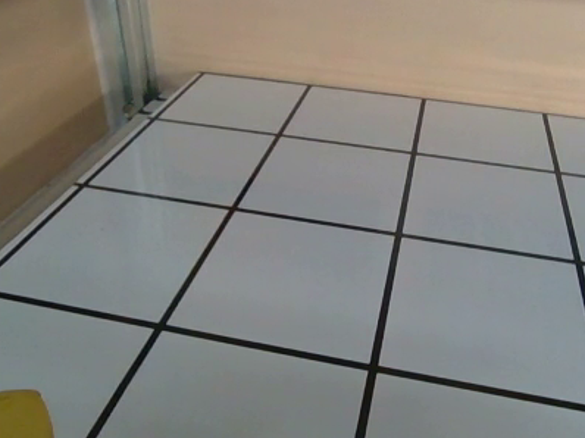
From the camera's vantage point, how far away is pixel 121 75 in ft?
1.66

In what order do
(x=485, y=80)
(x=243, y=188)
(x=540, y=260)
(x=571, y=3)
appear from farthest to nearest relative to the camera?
(x=485, y=80), (x=571, y=3), (x=243, y=188), (x=540, y=260)

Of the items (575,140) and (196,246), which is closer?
(196,246)

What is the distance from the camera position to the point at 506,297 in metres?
0.29

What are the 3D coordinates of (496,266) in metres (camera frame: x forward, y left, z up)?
(0.312, -0.111, -0.026)

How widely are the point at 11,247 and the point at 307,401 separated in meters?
0.19

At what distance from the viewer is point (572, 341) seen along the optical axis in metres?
0.27

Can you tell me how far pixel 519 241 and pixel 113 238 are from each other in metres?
0.23

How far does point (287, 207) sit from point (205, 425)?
6.19 inches

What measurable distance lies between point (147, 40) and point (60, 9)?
88mm

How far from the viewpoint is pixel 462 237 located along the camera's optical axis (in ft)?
1.09

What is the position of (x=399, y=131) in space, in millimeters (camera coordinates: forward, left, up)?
(443, -82, 67)

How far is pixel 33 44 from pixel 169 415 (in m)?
0.30

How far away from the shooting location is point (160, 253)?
32.2 cm

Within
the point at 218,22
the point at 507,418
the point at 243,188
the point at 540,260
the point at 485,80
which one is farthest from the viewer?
the point at 218,22

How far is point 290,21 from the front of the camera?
0.49 metres

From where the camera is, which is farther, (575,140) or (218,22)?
(218,22)

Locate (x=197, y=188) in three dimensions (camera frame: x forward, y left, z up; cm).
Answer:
(37.6, 6.0, 1.9)

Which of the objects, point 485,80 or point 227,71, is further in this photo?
point 227,71

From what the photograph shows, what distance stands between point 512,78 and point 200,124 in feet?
0.83

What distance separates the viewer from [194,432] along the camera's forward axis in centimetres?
23.0

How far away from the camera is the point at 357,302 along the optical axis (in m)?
0.29

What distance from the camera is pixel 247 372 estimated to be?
0.25 m
